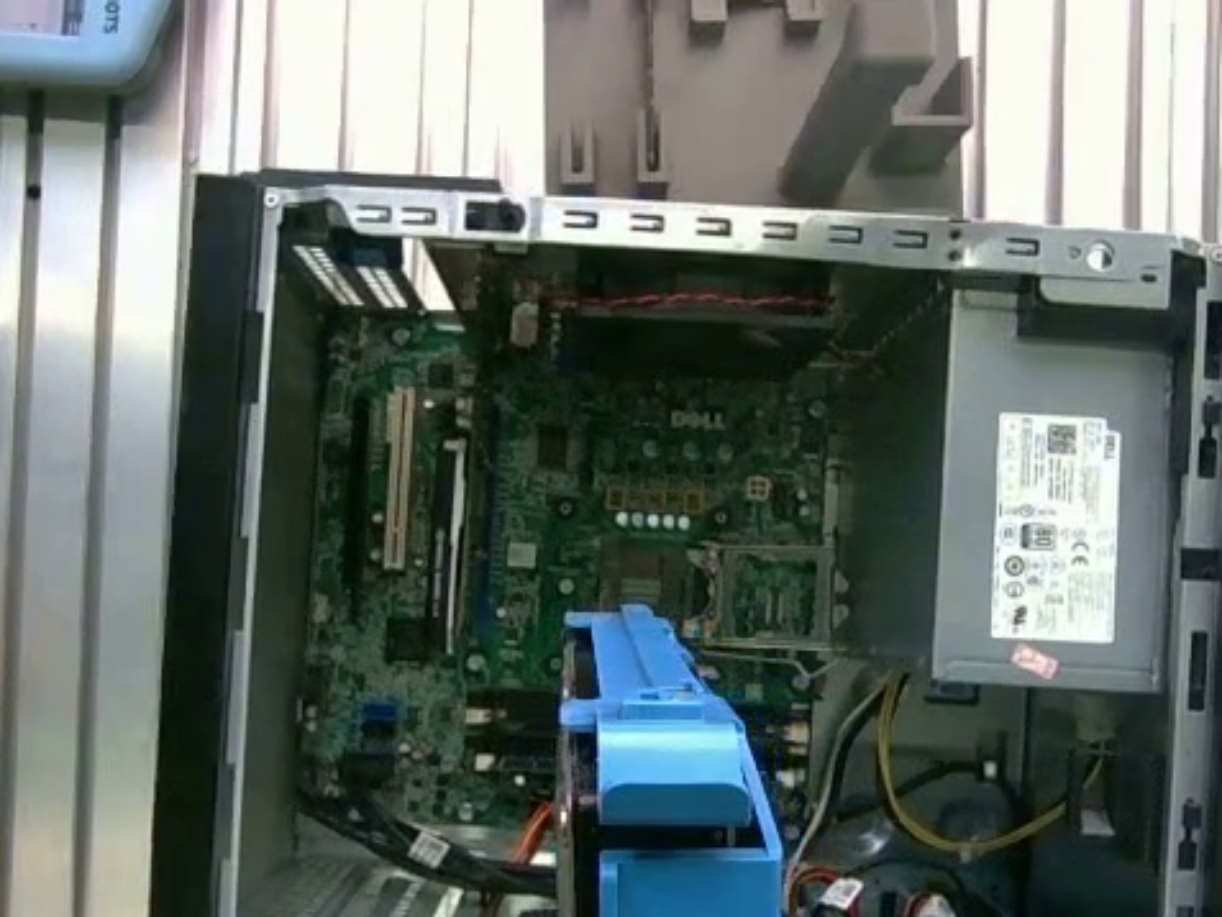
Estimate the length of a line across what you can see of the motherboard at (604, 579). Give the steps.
Physical size ≈ 24.6 cm
Edges: (314, 562), (835, 594)
Apparent size = √((835 − 314)² + (594 − 562)²) = 522 px
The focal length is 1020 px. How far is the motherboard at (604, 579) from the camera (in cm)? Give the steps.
Distance = focal length × physical size ÷ apparent size = 1020 × 24.6 ÷ 522 = 48.1 cm
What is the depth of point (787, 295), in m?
0.35
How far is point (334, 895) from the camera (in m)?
0.42
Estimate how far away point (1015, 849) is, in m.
0.48
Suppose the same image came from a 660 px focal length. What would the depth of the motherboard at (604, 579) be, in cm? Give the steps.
Distance = focal length × physical size ÷ apparent size = 660 × 24.6 ÷ 522 = 31.1 cm
